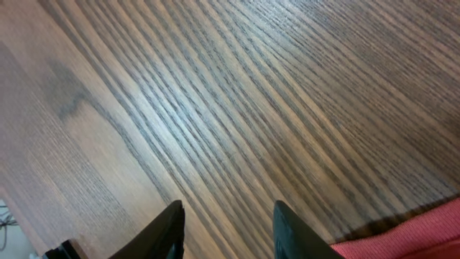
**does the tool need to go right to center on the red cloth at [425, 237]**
Yes.

